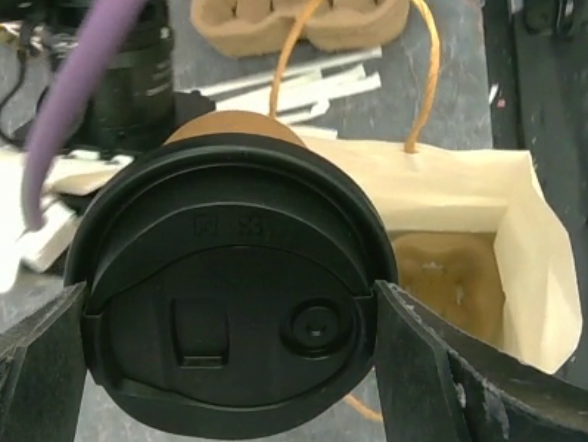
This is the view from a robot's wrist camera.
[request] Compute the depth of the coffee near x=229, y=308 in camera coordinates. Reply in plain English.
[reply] From where the picture was taken, the coffee near x=229, y=308 is about 14.0 centimeters away.
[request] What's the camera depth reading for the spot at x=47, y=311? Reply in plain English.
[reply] The distance from the camera to the spot at x=47, y=311 comes out to 11.6 centimeters.
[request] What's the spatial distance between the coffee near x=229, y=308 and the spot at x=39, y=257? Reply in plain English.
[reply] The direct distance between the coffee near x=229, y=308 and the spot at x=39, y=257 works out to 8.3 centimeters.
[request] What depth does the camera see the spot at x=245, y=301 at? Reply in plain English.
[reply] The camera depth at the spot at x=245, y=301 is 13.9 centimeters.
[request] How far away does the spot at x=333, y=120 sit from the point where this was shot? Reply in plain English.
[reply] Seen from the camera, the spot at x=333, y=120 lies at a depth of 61.9 centimeters.
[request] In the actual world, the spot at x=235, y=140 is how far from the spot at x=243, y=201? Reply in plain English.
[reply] From the spot at x=235, y=140 to the spot at x=243, y=201 it is 1.6 centimeters.
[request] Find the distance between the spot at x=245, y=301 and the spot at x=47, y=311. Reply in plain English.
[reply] From the spot at x=245, y=301 to the spot at x=47, y=311 it is 4.6 centimeters.
